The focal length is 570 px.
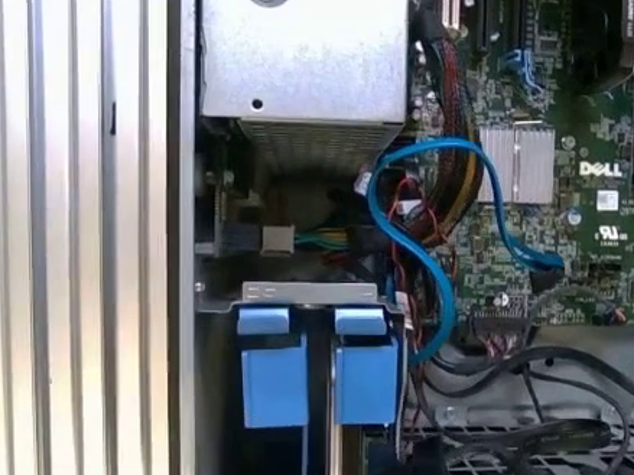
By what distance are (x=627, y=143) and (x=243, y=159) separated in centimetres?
23.8

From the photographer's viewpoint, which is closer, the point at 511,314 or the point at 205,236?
the point at 205,236

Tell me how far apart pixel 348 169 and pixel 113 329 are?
0.169 metres

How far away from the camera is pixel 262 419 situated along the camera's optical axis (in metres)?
0.185

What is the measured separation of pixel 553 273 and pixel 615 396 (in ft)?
0.299

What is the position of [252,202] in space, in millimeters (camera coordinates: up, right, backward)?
(13, -25, -227)

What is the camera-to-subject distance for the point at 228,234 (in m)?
0.202

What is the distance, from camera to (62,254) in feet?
1.110

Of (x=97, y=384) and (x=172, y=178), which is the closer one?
(x=172, y=178)

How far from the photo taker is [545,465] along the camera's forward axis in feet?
0.878

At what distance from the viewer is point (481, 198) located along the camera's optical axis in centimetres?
32.2

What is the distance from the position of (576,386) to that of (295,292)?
9.30 inches

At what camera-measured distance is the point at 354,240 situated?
268 millimetres

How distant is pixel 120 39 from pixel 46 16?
0.041 m

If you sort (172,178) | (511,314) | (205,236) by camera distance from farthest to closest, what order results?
(511,314) > (205,236) > (172,178)

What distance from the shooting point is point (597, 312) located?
32.7 cm

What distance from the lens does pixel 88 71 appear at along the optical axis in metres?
0.343

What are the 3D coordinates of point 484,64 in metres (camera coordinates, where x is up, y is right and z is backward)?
(0.098, 0.095, -0.326)

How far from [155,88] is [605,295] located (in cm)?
29.1

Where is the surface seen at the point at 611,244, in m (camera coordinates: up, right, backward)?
(-0.004, 0.175, -0.329)

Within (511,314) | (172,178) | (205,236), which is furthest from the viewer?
(511,314)

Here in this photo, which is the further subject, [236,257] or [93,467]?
[93,467]

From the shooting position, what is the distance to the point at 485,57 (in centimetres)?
32.6
